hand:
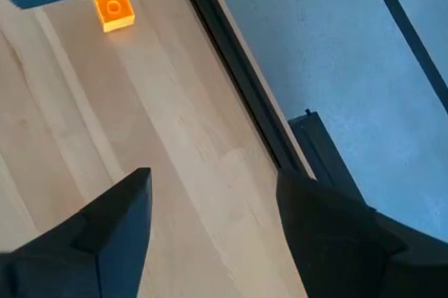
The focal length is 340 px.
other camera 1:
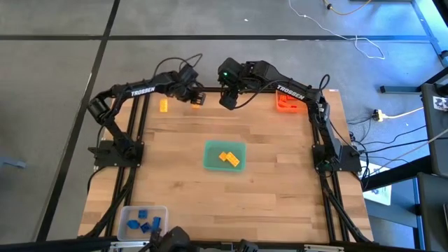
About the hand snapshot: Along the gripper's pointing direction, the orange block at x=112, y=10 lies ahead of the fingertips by 27.3 centimetres.
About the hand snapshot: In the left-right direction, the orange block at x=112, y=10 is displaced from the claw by 7.3 centimetres left.
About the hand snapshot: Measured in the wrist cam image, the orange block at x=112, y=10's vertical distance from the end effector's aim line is 5.0 centimetres up.
